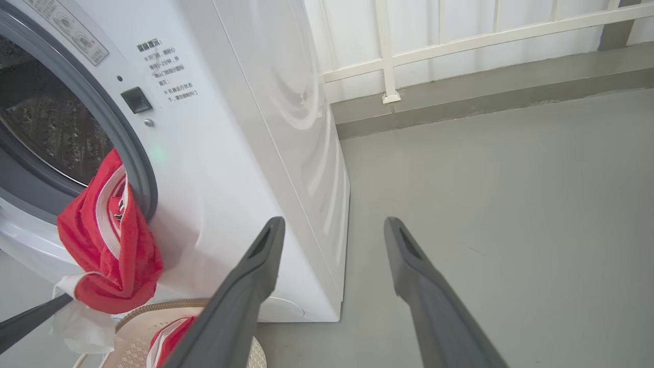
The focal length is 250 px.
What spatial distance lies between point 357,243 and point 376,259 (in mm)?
62

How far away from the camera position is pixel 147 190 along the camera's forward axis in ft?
0.992

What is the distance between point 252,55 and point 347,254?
1.475ft

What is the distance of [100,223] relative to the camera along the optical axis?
318 millimetres

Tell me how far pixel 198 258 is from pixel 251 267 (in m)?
0.336

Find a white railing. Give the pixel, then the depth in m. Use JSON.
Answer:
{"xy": [388, 50], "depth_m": 0.877}

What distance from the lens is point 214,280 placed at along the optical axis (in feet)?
1.276

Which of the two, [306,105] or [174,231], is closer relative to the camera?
[174,231]

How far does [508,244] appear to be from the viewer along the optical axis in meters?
0.483

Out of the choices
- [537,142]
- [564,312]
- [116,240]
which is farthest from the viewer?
[537,142]

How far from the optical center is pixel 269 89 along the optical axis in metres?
0.284

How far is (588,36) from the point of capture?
862 mm

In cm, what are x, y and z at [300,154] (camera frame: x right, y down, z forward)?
(-3.8, -3.9, 35.2)

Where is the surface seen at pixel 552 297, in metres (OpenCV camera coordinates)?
(0.364, 0.186, 0.391)

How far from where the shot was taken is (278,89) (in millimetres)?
308

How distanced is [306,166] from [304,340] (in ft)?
1.059

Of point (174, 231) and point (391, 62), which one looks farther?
point (391, 62)

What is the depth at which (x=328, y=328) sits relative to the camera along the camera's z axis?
45.8cm

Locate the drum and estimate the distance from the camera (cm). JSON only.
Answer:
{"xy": [50, 128], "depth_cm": 41.7}
